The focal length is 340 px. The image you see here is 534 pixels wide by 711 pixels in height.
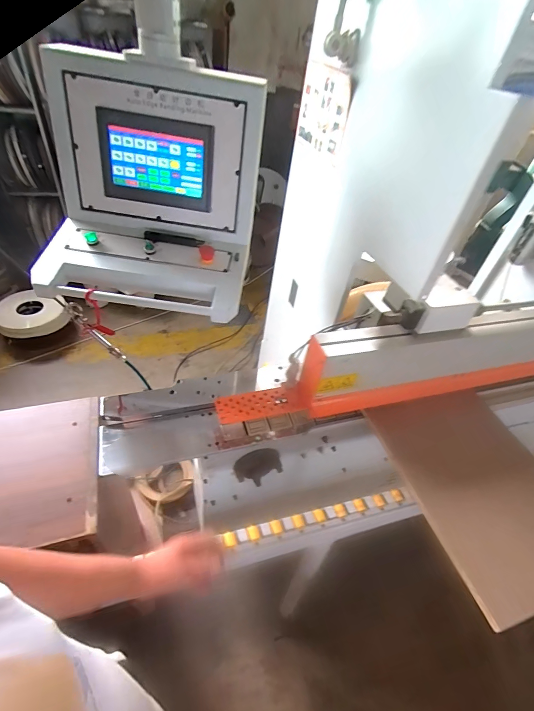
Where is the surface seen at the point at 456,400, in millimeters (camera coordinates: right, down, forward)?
(550, 130, 1002)

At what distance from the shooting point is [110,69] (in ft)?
2.33

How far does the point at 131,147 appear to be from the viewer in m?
0.81

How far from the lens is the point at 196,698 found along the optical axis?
1210 millimetres

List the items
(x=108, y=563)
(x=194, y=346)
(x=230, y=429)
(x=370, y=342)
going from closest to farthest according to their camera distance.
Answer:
(x=108, y=563)
(x=370, y=342)
(x=230, y=429)
(x=194, y=346)

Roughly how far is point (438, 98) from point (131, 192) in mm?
903

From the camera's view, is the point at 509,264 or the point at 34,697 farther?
the point at 509,264

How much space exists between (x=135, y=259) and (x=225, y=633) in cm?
137.5

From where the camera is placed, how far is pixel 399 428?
0.98 m

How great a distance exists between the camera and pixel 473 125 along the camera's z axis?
112.6 cm

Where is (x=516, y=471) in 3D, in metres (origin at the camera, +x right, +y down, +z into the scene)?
(0.623, 0.289, 0.858)

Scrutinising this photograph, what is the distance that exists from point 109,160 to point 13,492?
759 millimetres

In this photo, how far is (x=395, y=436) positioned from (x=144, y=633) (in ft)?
3.93

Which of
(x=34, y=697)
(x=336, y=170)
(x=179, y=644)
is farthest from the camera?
(x=179, y=644)

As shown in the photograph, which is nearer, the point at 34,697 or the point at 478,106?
the point at 34,697

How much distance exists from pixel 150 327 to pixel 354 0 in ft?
6.92

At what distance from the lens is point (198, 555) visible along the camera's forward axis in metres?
0.57

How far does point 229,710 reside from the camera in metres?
1.18

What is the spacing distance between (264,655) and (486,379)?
1.24 metres

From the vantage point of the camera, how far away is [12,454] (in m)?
0.76

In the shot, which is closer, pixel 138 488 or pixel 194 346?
pixel 138 488

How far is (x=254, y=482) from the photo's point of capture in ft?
3.30

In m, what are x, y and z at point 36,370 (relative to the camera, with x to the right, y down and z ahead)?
(-1.394, 0.092, 2.082)
